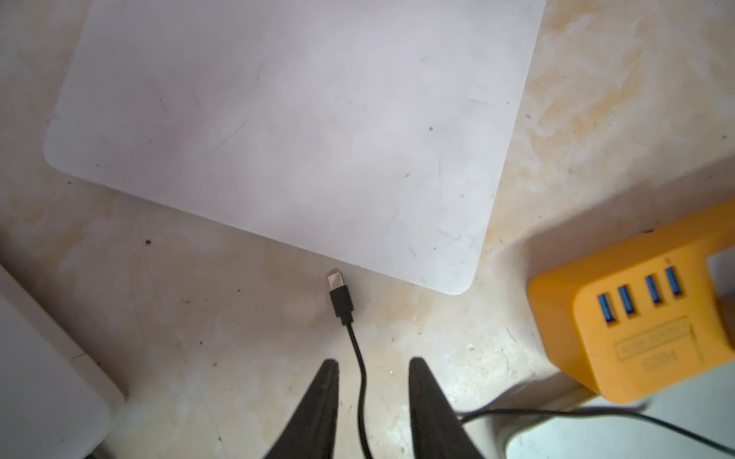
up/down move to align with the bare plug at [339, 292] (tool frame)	0.003 meters up
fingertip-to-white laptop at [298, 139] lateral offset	0.034 meters left
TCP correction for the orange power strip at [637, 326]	0.112 meters right / 0.004 meters up
